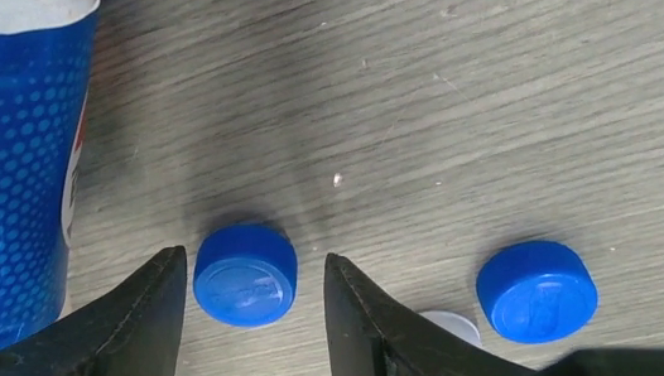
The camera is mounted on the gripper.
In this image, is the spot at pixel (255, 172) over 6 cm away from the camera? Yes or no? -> yes
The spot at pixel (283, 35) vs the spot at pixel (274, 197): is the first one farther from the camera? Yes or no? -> no
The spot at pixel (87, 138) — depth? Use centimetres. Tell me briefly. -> Estimated at 13.6 cm.
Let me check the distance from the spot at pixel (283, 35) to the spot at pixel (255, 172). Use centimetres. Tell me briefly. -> approx 3.7 cm
